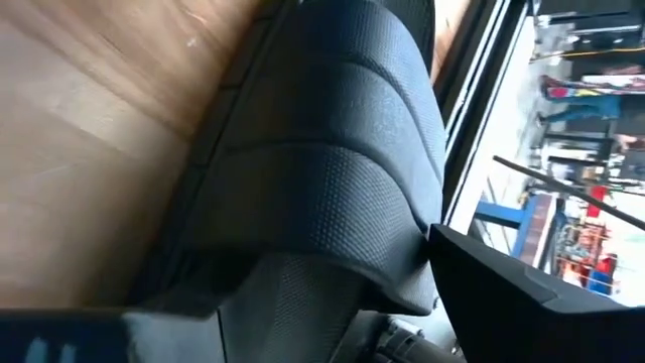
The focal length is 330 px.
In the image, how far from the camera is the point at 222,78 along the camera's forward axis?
0.101 metres

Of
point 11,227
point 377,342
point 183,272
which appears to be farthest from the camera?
point 377,342

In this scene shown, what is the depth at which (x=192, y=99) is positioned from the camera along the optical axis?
95mm

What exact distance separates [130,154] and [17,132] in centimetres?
2.2

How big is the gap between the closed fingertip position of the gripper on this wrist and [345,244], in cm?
3.6

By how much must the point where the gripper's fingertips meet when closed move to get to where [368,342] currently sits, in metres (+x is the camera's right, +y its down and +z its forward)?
(0.010, 0.063, 0.058)

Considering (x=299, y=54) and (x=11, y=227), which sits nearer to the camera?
(x=11, y=227)

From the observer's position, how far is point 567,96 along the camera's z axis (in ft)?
12.164

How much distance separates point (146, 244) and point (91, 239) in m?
0.014

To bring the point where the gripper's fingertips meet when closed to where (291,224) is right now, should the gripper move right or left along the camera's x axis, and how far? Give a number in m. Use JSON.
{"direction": "left", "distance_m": 0.019}

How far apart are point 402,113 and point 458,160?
0.658 ft

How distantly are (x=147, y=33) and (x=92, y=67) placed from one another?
0.016 meters

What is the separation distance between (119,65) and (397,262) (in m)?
0.086

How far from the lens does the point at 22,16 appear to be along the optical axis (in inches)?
2.55

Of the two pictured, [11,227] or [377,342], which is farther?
[377,342]

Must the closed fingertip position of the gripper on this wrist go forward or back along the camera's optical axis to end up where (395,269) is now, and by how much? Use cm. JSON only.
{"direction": "back", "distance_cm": 2.2}

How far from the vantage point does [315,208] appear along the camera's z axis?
2.95 inches

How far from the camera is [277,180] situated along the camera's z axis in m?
0.078

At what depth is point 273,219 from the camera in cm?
7.4

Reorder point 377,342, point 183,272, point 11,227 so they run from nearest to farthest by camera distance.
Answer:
point 11,227, point 183,272, point 377,342

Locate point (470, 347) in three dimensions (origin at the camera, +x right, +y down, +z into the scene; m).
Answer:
(0.036, 0.041, 0.081)

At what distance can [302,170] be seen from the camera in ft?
0.254

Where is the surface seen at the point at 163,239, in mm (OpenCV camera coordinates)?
(-48, 17, 95)

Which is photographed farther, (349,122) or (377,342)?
(377,342)

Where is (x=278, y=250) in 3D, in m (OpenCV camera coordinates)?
(-0.011, 0.015, 0.072)

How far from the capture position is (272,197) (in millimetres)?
77

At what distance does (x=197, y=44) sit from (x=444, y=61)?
0.192 meters
